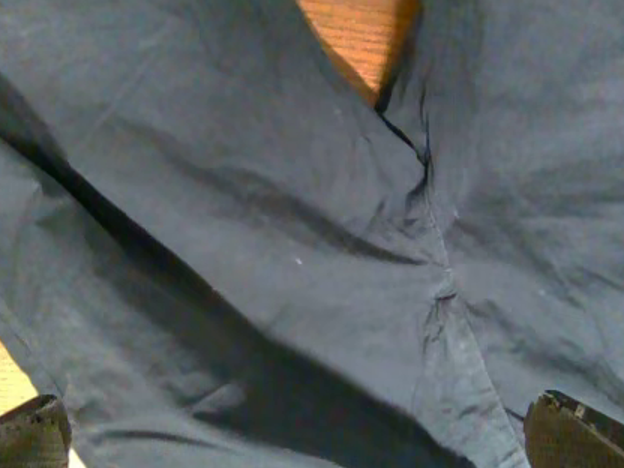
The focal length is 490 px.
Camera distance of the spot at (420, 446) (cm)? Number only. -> 30.9
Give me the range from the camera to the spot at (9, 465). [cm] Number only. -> 7.4
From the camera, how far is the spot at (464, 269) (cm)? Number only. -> 30.7
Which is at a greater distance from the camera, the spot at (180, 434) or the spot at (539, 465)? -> spot at (180, 434)
